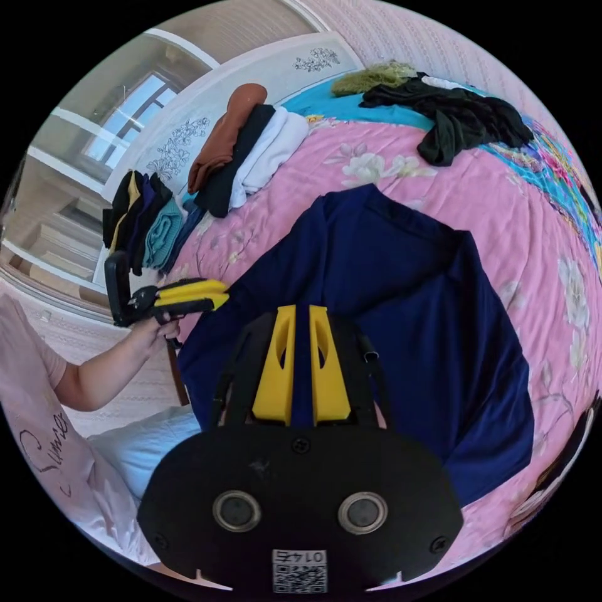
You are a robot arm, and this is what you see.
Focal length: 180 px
Input: Between the surface at (222, 222) and the surface at (243, 235), which is further from where the shot was taken?
Output: The surface at (222, 222)
Input: Estimate the camera's range to the surface at (430, 259). Measure in cm.
Output: 15.5cm
Input: Which would the camera see as farther away: the surface at (419, 364) or the surface at (273, 375)?
Output: The surface at (419, 364)
Input: Range to the surface at (373, 205) in cm?
Output: 20.1cm
Input: Estimate how far from the lens the surface at (410, 207) is. Measure in cm.
Output: 17.6cm
